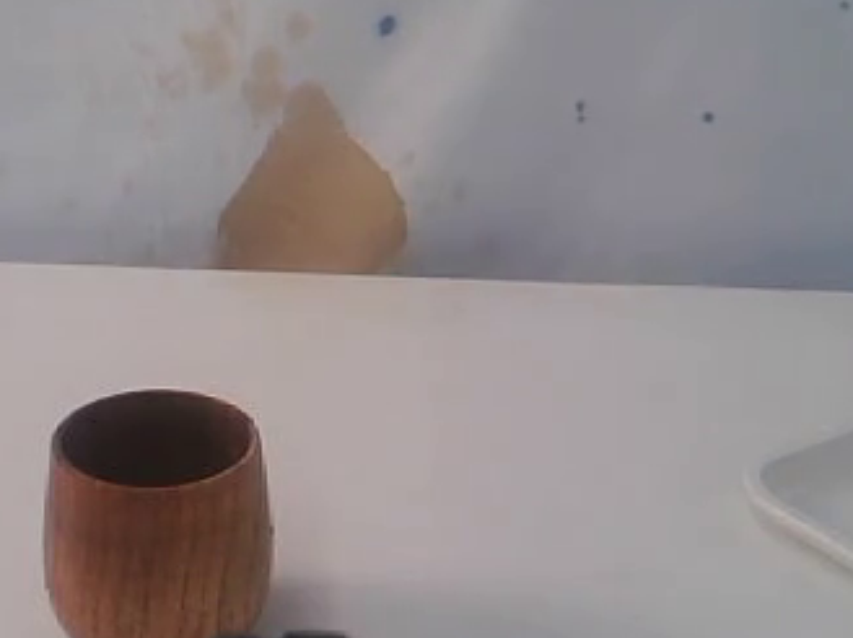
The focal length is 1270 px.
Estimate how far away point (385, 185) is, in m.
0.703
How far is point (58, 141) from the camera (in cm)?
69.7
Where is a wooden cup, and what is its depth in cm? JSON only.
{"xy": [154, 514], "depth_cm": 37.4}
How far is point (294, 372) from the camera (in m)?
0.601
